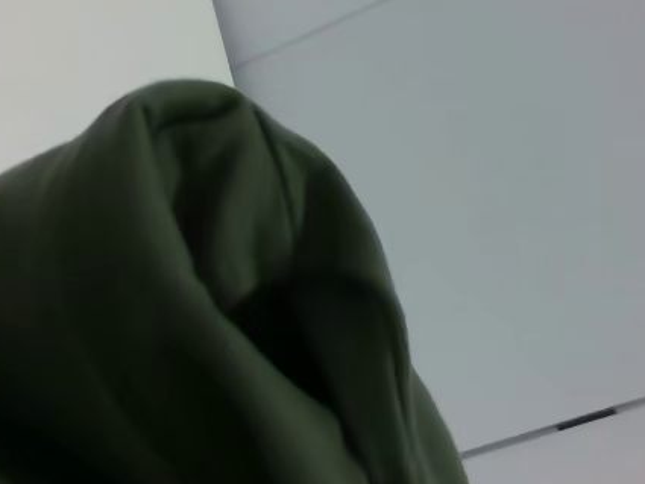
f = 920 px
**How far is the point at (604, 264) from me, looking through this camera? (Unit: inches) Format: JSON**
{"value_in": 27}

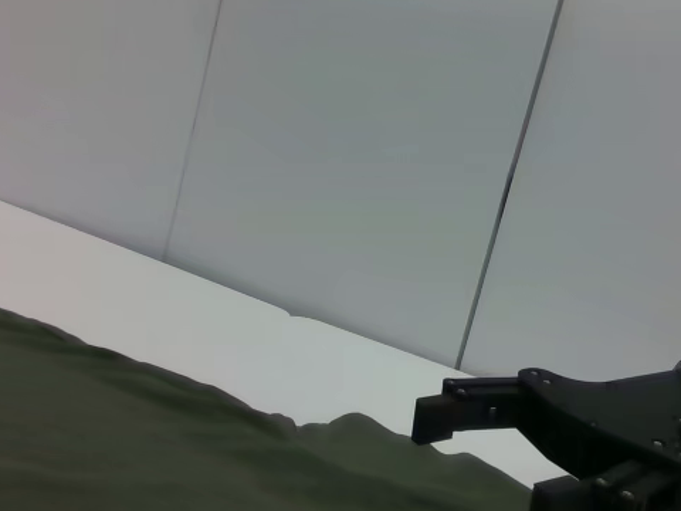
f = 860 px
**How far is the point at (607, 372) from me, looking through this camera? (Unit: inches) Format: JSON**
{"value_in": 33}

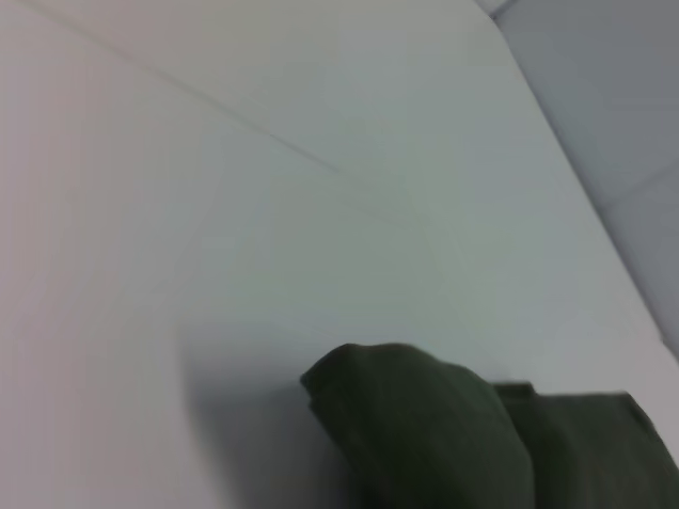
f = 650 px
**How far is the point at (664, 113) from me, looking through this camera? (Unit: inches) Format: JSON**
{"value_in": 34}

